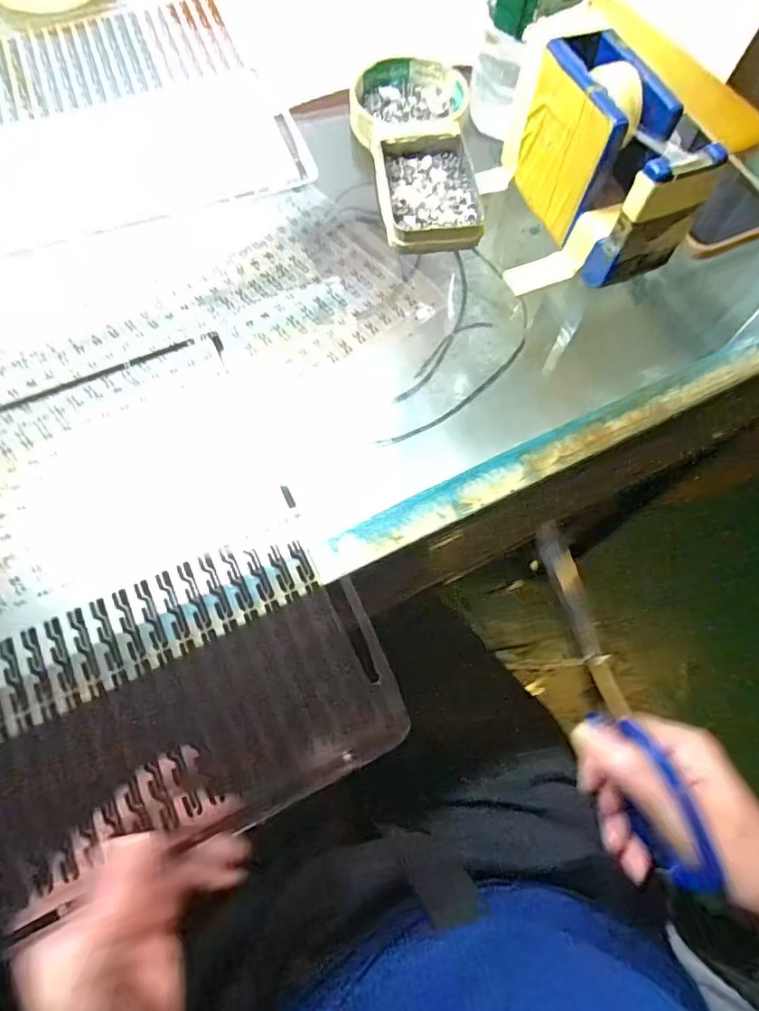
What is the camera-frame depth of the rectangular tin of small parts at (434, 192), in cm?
34.1
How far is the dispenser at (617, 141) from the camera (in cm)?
30.5
